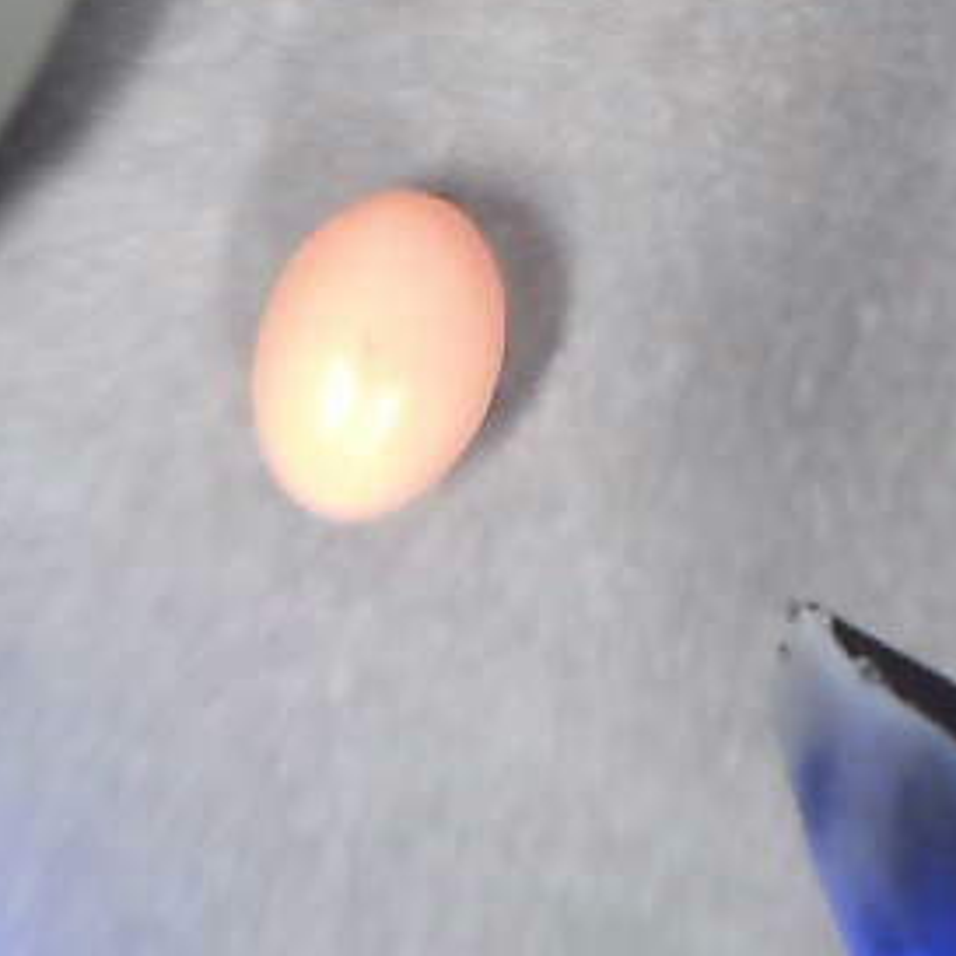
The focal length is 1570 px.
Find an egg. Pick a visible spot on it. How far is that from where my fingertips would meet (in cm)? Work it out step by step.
Where the fingertips would meet: pixel (285, 642), depth ~ 13.4 cm
Egg: pixel (379, 351), depth ~ 26.7 cm
Forward = object depth - fingertip depth = 26.7 - 13.4 = 13.3 cm
Right of the fingertips ~ 1.6 cm
Down from the fingertips ~ -2.4 cm
Distance = sqrt(forward**2 + right**2 + down**2) = sqrt(13.3**2 + 1.6**2 + (-2.4)**2) = 13.6 cm
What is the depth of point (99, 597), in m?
0.31
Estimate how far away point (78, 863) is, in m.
0.30
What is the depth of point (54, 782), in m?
0.31
